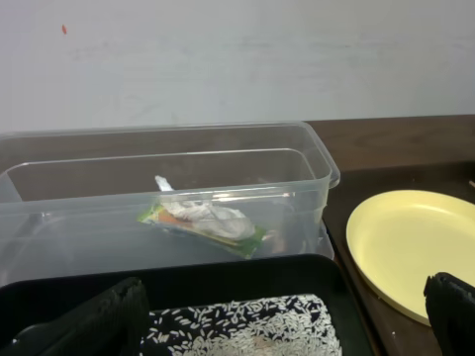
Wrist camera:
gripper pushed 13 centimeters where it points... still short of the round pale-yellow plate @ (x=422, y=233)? Yes.
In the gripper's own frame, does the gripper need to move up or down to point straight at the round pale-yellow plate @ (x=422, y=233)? down
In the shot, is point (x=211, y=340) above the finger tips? No.
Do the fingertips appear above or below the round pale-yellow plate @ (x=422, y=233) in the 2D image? Below.
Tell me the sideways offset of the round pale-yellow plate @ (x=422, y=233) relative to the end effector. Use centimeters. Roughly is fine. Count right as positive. +15
